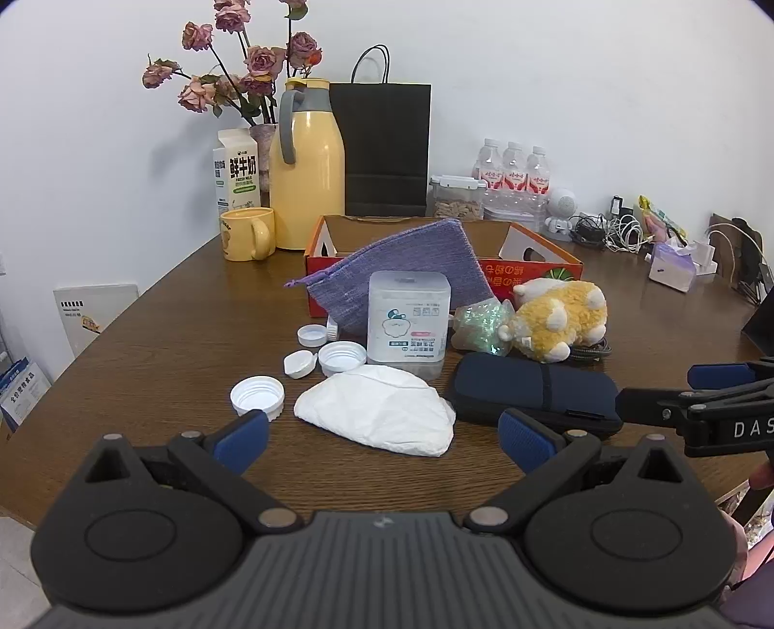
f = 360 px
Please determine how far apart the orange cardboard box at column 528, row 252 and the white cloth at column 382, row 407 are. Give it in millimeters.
Approximately 393 mm.

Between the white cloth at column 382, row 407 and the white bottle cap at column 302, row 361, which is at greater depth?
Looks like the white bottle cap.

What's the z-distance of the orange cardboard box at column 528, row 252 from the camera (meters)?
0.527 m from the camera.

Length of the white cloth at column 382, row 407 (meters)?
Looks like 0.108 m.

